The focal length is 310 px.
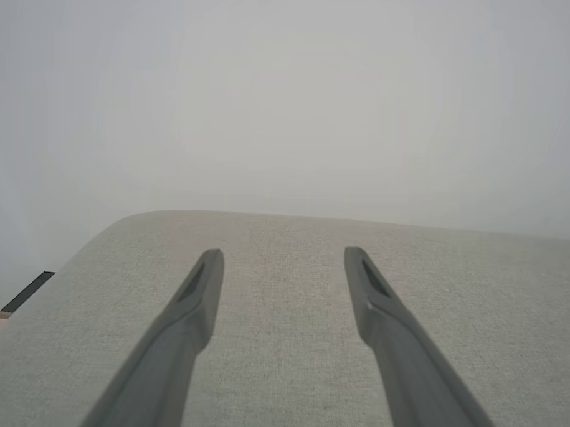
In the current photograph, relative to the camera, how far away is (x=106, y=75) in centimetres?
60.9

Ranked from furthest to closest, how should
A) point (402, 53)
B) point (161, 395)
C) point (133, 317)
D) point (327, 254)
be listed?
point (402, 53) → point (327, 254) → point (133, 317) → point (161, 395)

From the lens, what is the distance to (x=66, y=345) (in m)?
0.27

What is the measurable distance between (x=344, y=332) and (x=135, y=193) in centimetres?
62.9

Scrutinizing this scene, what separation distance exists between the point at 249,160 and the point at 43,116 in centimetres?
45.3

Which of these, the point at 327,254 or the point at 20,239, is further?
the point at 20,239

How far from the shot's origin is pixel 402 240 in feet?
1.40

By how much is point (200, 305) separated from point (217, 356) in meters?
0.20

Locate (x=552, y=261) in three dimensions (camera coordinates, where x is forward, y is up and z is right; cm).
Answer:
(39.9, -6.5, 36.8)

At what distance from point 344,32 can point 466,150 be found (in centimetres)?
34.3

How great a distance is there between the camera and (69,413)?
21.2cm

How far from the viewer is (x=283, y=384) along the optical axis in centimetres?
23.1

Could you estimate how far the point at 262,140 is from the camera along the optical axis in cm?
64.5

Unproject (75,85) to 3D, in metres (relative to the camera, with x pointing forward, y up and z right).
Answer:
(0.622, 0.260, -0.425)

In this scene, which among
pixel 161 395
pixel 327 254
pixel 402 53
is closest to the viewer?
pixel 161 395

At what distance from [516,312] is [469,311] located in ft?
0.17

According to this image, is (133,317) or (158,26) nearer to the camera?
(133,317)

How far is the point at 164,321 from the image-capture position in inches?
3.00

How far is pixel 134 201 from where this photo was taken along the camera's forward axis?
73.6cm

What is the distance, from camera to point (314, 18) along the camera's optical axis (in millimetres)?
537

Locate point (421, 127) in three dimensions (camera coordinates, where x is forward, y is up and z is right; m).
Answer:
(0.615, 0.172, 0.275)

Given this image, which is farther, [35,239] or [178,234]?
[35,239]

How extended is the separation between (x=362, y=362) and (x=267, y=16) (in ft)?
1.84
